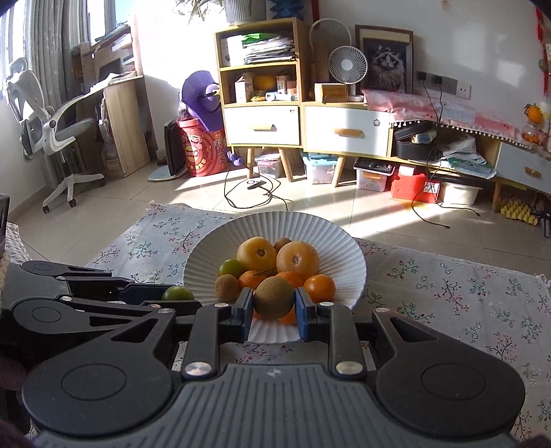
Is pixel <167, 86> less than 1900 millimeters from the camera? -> yes
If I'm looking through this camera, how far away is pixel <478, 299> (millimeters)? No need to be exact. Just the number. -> 245
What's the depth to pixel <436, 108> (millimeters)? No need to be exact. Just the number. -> 801
